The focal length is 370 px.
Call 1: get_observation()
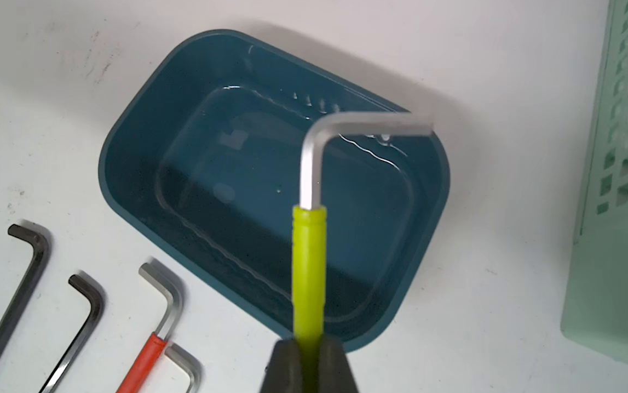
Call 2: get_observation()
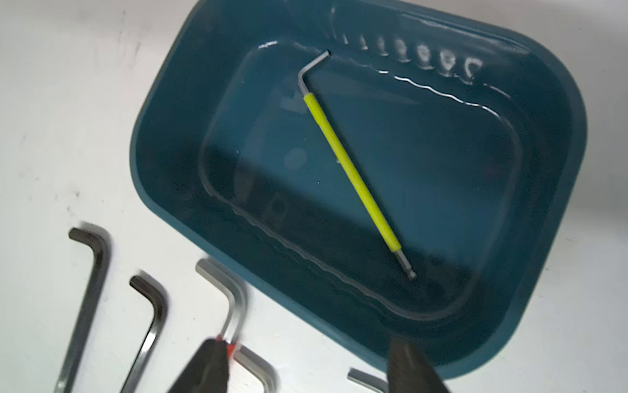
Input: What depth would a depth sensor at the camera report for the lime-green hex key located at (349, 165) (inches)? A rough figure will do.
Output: 10 inches
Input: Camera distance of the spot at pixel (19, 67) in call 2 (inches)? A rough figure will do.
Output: 16 inches
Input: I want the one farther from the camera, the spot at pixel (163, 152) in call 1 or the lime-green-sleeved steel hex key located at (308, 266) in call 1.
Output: the spot at pixel (163, 152) in call 1
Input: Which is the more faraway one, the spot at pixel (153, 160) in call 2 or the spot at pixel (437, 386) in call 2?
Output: the spot at pixel (153, 160) in call 2
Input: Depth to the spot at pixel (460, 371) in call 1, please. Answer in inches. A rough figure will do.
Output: 11 inches
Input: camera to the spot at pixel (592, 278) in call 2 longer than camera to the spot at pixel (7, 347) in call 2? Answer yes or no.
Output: no
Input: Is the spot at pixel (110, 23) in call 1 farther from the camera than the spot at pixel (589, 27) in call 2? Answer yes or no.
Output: yes
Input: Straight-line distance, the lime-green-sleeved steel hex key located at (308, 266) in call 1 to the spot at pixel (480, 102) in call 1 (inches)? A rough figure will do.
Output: 12 inches
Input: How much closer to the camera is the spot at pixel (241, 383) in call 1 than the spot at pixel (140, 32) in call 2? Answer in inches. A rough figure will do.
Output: 2 inches
